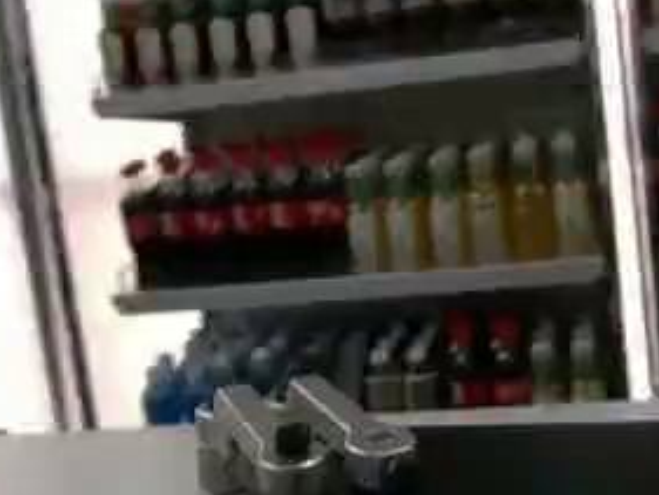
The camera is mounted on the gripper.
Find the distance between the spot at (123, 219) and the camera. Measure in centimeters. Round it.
152 centimeters from the camera.

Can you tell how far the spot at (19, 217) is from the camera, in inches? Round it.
Around 94 inches.

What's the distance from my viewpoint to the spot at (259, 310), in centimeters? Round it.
Roughly 168 centimeters from the viewpoint.

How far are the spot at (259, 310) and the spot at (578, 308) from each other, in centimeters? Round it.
I get 66 centimeters.

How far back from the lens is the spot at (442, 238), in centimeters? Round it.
It's roughly 131 centimeters from the lens.

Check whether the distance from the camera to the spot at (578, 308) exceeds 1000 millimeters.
yep

